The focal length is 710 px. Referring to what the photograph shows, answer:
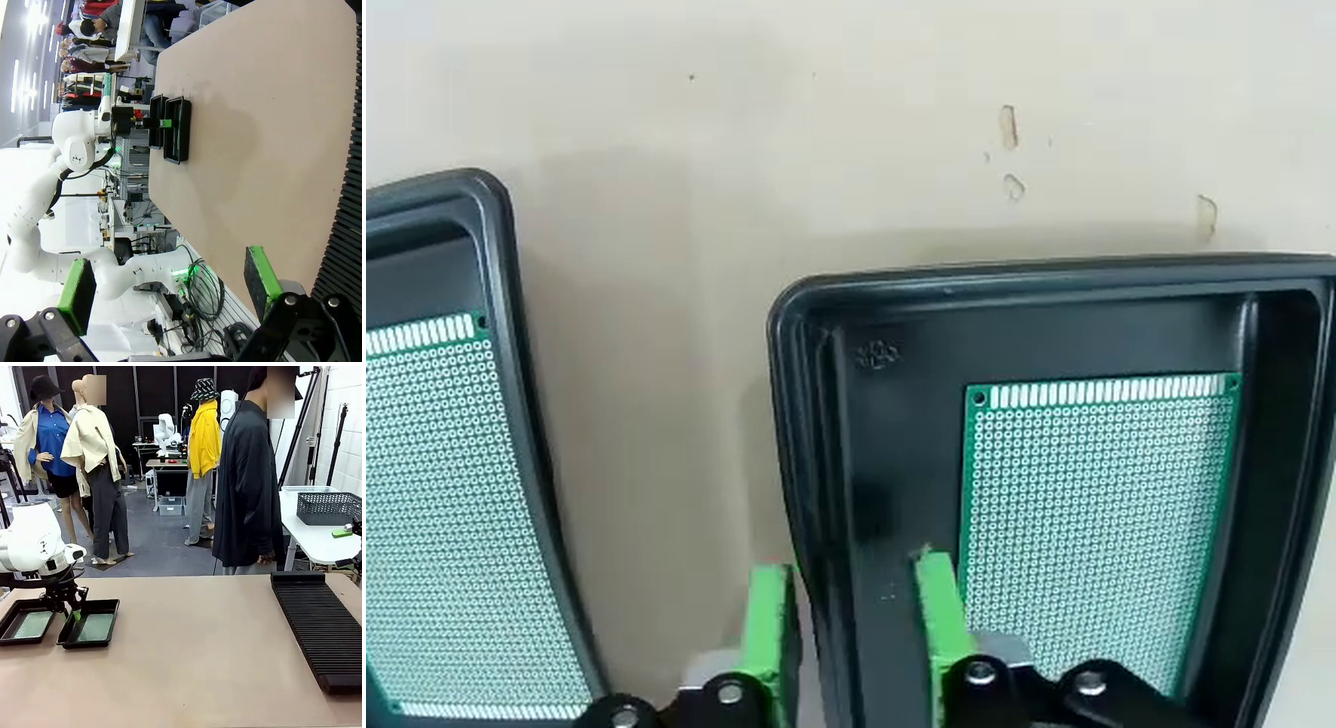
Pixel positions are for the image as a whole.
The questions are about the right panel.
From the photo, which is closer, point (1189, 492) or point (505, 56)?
point (505, 56)

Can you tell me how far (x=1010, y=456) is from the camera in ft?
0.556

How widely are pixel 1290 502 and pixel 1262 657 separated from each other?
0.170ft

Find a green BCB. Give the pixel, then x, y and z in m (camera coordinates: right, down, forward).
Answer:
(400, 502), at (-0.116, 0.034, 0.153)

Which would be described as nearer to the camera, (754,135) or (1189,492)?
(754,135)

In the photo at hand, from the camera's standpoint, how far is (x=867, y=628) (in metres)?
0.177

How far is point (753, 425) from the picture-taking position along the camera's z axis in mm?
159

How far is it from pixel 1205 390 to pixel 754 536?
12.3 cm

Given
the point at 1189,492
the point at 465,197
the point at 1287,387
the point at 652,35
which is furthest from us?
the point at 1189,492

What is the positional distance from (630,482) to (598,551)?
21 mm

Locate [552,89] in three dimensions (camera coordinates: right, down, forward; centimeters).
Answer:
(-6.4, -6.0, 13.5)

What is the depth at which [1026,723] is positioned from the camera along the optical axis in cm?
8.8

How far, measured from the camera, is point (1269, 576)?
168 millimetres

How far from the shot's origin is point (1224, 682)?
0.187m

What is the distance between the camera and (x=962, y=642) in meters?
0.113

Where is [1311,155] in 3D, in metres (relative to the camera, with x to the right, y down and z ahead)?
(0.126, -0.059, 0.159)

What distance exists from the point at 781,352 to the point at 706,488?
50 millimetres

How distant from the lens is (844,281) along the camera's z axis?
12.7cm
